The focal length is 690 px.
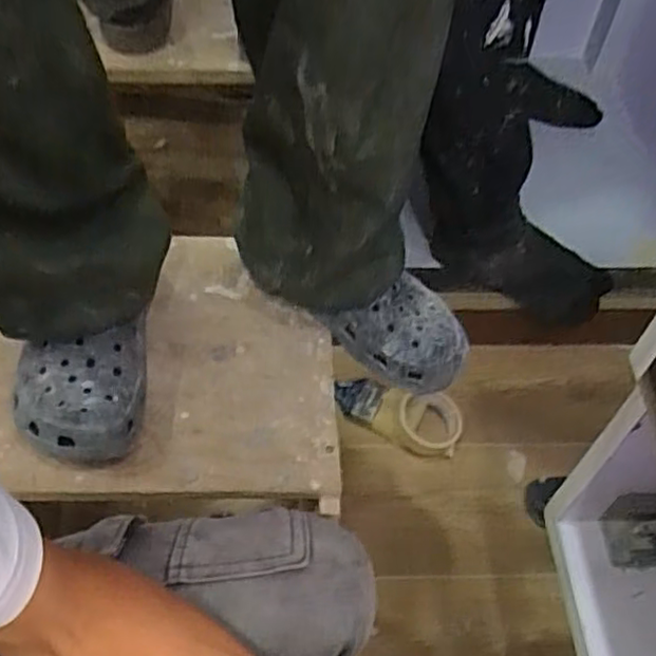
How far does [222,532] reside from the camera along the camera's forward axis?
1.237ft

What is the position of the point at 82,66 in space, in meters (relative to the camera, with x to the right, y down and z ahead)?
(-0.151, -0.149, 0.473)

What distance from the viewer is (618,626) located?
19.99 inches

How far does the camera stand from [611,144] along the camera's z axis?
1393mm

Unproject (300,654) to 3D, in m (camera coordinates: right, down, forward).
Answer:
(-0.015, 0.176, 0.342)

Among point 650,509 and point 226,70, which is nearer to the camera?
point 650,509

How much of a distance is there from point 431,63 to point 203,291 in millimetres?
287

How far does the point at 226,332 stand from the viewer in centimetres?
66.8

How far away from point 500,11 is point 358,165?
0.431m

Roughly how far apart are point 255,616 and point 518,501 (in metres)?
0.679

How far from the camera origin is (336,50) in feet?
1.693

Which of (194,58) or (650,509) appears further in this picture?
(194,58)

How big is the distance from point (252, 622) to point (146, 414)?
0.963ft

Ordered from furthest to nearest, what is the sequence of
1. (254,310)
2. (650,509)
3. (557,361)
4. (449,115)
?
(557,361) → (449,115) → (254,310) → (650,509)

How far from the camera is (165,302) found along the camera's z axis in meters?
0.685

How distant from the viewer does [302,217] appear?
61.3 cm

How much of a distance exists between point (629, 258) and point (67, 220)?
35.13 inches

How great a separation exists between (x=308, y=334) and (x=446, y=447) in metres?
0.378

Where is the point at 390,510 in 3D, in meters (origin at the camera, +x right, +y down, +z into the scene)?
(0.083, 0.252, 0.911)

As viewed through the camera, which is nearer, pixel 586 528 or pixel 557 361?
pixel 586 528

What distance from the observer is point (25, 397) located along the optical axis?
0.560 meters

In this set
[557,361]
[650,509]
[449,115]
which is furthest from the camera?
[557,361]

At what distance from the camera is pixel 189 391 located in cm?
62.0
